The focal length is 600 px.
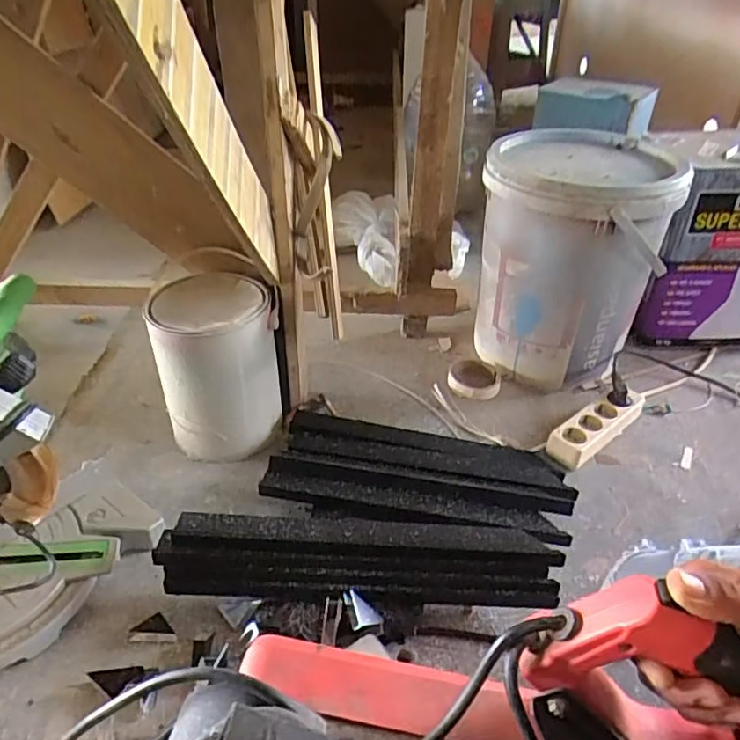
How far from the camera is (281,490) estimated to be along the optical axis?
2.632 ft

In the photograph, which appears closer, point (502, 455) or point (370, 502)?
point (370, 502)

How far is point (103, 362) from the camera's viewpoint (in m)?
1.103

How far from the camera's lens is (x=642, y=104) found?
1.287 metres

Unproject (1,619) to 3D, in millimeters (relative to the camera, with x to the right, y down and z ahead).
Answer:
(-403, 273, 642)

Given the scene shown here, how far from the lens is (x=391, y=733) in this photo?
0.371m

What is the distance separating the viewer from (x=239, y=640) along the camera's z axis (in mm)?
667

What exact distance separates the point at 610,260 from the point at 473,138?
0.719 meters

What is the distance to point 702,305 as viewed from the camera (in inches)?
41.87

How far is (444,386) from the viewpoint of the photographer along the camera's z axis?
40.43 inches

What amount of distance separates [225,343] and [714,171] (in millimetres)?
782

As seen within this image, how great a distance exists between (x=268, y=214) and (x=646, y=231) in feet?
1.739

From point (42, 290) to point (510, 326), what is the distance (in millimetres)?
826

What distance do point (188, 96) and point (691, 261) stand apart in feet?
2.869

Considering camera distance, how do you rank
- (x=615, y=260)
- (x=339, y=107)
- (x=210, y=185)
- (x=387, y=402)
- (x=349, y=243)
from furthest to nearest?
(x=339, y=107), (x=349, y=243), (x=387, y=402), (x=615, y=260), (x=210, y=185)

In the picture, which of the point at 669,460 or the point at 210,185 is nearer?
the point at 210,185

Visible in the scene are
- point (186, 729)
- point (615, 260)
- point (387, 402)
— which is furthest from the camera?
point (387, 402)

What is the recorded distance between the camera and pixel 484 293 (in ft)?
3.412

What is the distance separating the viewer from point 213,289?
87.7cm

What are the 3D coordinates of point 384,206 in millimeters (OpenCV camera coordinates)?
(35, -383, 1404)

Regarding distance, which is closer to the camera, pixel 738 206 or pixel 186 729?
pixel 186 729

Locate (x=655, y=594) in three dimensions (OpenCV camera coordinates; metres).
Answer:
(0.150, 0.118, 0.314)

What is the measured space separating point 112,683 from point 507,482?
0.532m
